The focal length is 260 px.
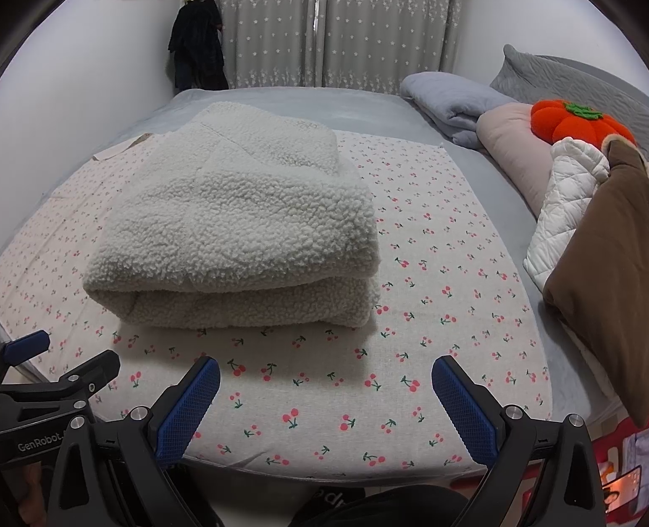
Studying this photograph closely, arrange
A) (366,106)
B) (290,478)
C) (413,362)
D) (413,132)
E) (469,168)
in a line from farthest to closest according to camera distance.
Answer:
(366,106) > (413,132) > (469,168) > (413,362) > (290,478)

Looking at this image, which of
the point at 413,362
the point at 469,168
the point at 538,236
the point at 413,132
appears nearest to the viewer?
the point at 413,362

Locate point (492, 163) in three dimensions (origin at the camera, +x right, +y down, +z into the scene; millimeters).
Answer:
(506, -315, 633)

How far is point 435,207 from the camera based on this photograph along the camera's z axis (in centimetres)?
38.7

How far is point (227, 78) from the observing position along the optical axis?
1.869m

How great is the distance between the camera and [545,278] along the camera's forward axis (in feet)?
0.922

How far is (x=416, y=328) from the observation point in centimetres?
23.3

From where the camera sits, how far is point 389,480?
0.147 metres

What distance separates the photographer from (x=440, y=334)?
0.229 meters

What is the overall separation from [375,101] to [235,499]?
60.03 inches

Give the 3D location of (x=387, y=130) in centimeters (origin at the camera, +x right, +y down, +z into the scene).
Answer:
(18.2, -39.4, 68.1)

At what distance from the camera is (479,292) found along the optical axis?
0.889 ft

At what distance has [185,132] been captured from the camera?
292 millimetres

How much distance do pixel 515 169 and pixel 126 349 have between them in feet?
2.726

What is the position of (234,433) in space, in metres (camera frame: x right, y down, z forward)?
(-0.069, 0.127, 0.158)

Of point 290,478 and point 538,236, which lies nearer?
point 290,478

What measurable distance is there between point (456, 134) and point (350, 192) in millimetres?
807

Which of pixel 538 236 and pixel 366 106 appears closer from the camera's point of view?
pixel 538 236

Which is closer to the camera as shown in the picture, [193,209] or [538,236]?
[193,209]

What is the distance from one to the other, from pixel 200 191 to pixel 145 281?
0.081 metres

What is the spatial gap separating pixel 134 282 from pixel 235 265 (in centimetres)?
9.0

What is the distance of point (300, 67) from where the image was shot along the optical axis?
1.840 meters

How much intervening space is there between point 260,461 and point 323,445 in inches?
1.94
